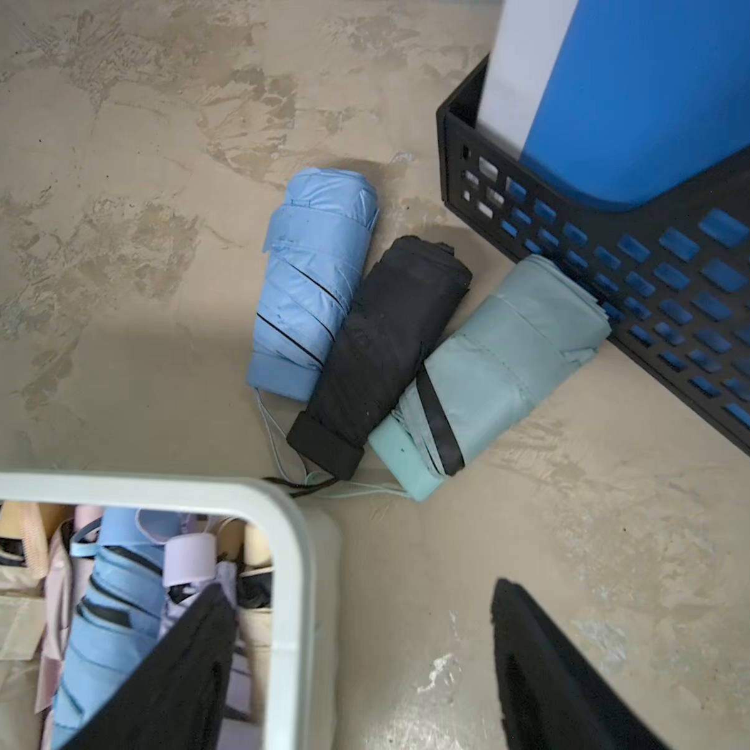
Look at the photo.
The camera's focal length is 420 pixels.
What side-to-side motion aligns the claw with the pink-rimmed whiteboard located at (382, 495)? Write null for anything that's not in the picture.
null
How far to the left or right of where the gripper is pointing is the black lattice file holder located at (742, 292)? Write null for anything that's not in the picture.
About 156 millimetres to the right, I think.
